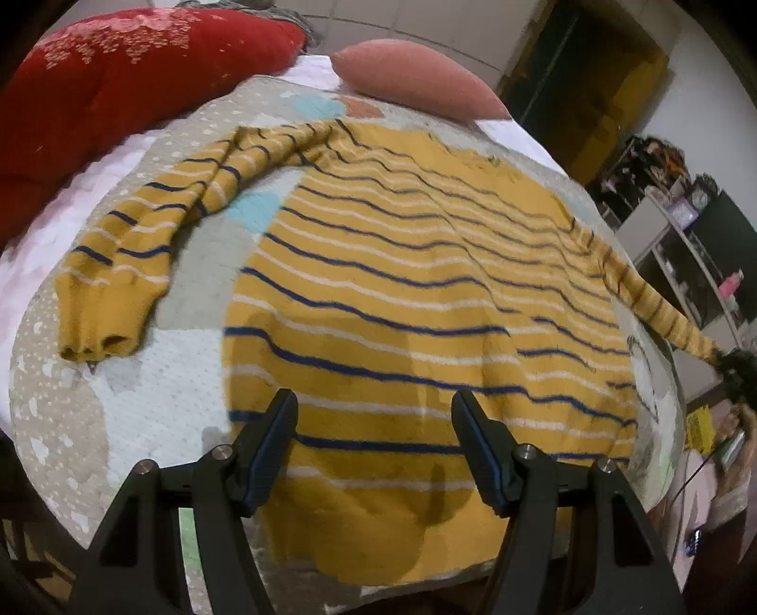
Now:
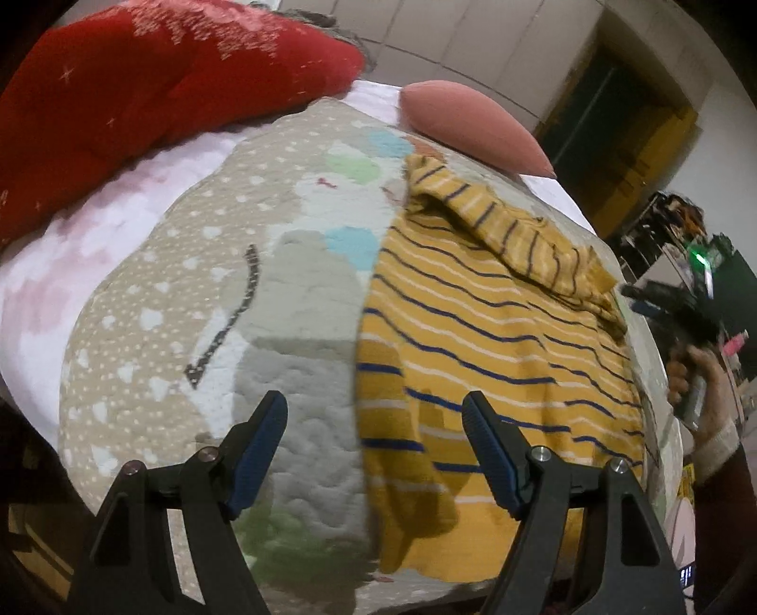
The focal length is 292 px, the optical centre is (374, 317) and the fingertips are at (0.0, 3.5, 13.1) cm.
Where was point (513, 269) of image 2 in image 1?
[448, 208]
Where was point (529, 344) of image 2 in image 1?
[464, 287]
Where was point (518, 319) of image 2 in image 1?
[448, 259]
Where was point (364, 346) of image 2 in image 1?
[234, 309]
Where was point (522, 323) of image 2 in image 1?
[454, 264]
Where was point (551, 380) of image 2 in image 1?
[497, 328]
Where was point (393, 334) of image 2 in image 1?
[274, 293]
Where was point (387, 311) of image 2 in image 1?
[269, 268]
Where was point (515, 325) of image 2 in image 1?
[445, 268]
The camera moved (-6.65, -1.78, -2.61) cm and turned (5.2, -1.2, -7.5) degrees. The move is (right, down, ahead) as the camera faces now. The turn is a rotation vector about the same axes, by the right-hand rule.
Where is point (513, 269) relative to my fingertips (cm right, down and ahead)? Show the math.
Match in image 1: (448, 208)
Lens distortion: too large to triangulate
Depth by eye ~ 30.5 cm
Right of the camera ~ 15.9 cm
Down from the camera ~ -5.5 cm
From the fingertips = (right, down, depth) - fingertips = (15.9, -5.5, 30.5) - (0.0, 3.5, 13.1) = (15.9, -9.0, 17.4) cm
Between the fingers? no
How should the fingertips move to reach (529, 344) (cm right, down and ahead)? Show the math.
Match in image 1: (464, 287)
Lens distortion: too large to triangulate
Depth by eye ~ 22.7 cm
Right of the camera ~ 13.4 cm
Down from the camera ~ 2.3 cm
From the fingertips = (right, down, depth) - fingertips = (13.4, 2.3, 22.7) - (0.0, 3.5, 13.1) = (13.4, -1.2, 9.6) cm
Between the fingers? no
